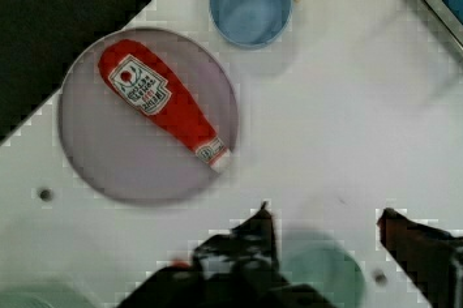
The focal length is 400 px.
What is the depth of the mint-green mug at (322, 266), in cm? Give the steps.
True size ≈ 14.0 cm
Endpoints: (281, 241), (364, 291)
Size in pixels = √((364 − 281)² + (291 − 241)²) = 97 px
Depth = focal length × true size ÷ size in pixels = 400 × 14.0 ÷ 97 = 57.7 cm
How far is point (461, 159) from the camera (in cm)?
59.3
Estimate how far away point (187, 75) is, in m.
0.580
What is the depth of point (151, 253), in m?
0.586
